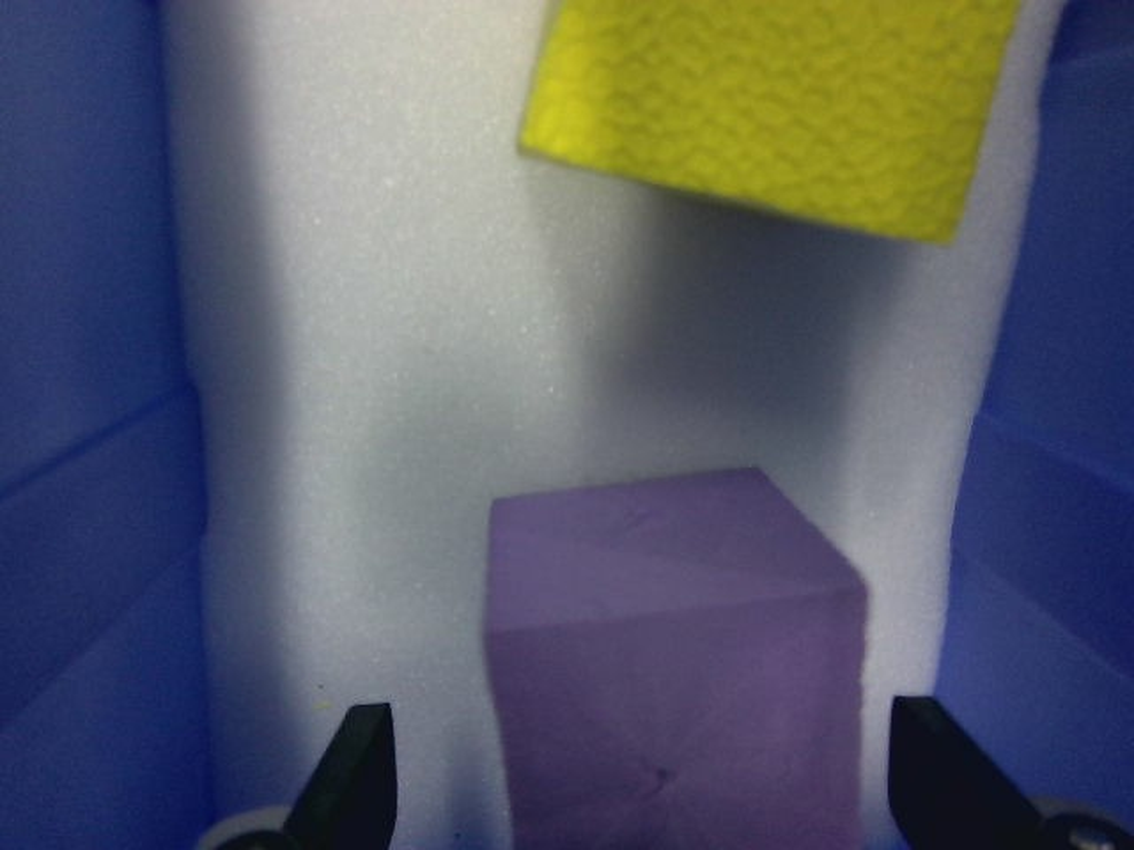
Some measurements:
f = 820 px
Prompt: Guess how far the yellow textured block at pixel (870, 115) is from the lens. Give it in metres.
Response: approx. 0.104 meters

